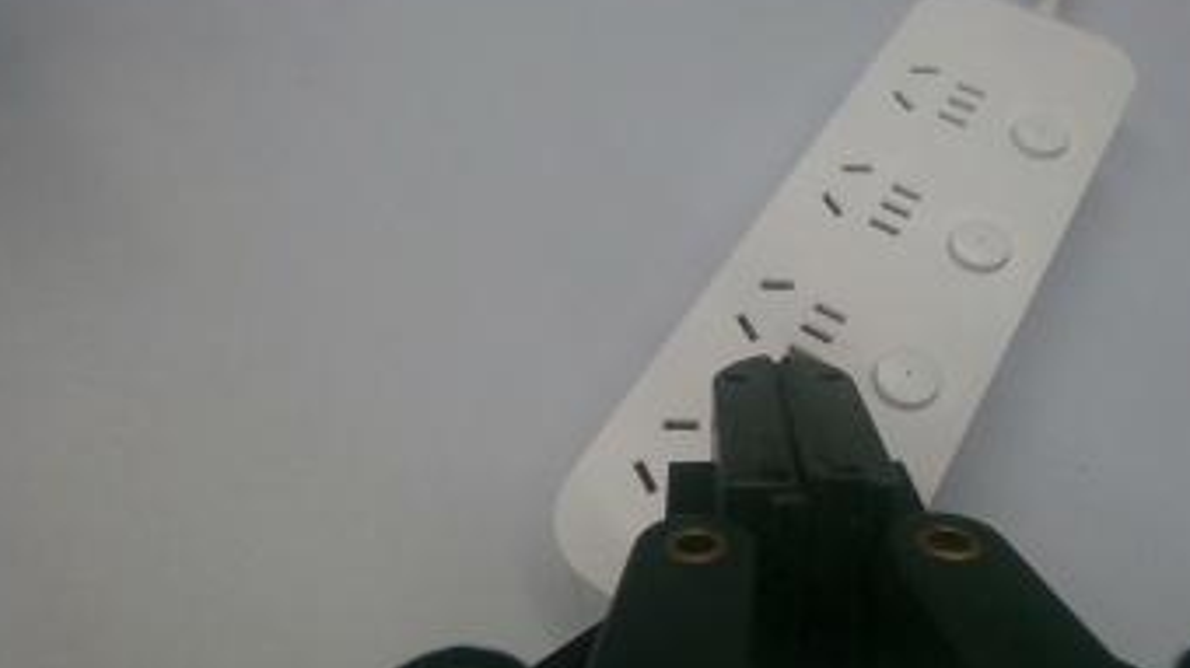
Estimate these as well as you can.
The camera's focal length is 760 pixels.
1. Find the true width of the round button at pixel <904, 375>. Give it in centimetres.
1.4 cm
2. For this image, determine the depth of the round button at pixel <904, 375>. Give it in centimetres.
16.6 cm
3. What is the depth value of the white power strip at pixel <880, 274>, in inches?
7.1 in
